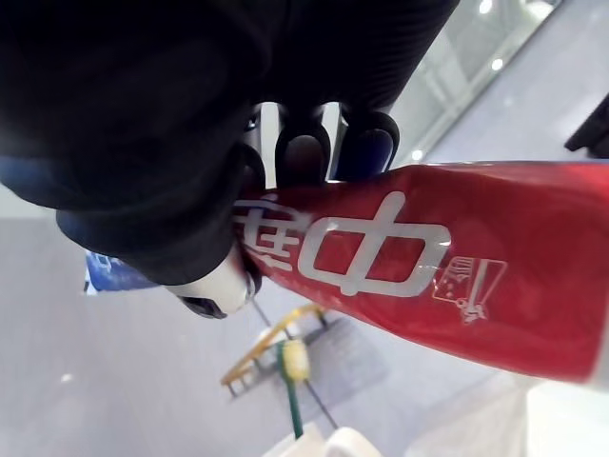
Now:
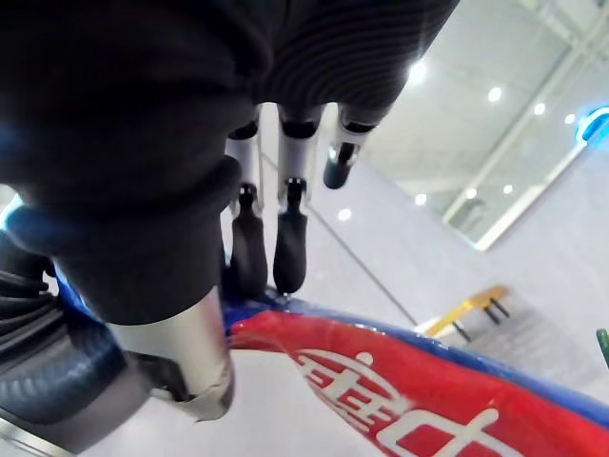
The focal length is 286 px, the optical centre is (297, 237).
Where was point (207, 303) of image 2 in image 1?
on the gripper
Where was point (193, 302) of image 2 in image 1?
on the gripper
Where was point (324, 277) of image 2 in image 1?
hidden
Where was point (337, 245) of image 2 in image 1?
hidden
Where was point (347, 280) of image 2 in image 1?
hidden
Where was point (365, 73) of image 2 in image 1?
on the gripper
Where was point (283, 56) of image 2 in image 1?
on the gripper
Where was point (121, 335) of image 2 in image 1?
on the gripper
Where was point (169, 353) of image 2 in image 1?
on the gripper
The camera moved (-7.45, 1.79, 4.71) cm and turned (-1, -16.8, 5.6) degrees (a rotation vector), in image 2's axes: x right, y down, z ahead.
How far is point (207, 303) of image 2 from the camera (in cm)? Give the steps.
Match in image 1: it moves with the camera, so can't triangulate
Depth by eye ~ 6.6 cm
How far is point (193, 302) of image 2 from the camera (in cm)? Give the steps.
Match in image 1: it moves with the camera, so can't triangulate
Depth by eye ~ 6.2 cm
